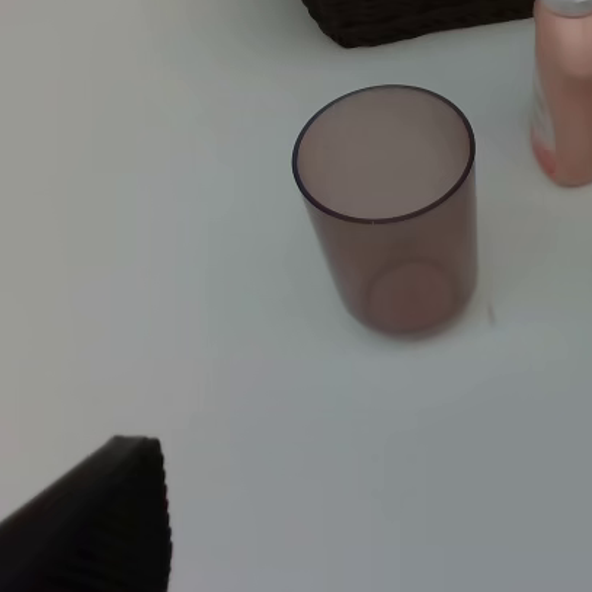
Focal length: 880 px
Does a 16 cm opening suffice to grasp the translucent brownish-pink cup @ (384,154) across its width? yes
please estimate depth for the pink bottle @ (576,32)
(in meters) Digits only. 0.375
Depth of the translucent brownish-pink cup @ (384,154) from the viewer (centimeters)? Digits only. 38.2
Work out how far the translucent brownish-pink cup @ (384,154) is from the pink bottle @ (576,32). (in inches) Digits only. 3.8
